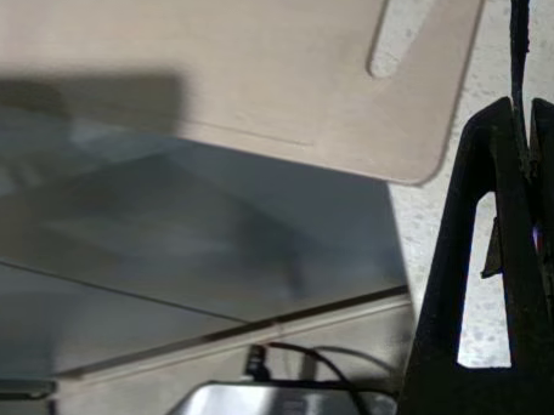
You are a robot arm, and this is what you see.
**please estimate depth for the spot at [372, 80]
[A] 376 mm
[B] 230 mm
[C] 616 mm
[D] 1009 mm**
A

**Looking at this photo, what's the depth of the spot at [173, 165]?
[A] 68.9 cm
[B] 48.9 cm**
B

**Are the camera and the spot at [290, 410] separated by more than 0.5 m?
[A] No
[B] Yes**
B

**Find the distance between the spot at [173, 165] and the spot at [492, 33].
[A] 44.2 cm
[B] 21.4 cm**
B

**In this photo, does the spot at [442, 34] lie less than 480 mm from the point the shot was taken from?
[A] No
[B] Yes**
B

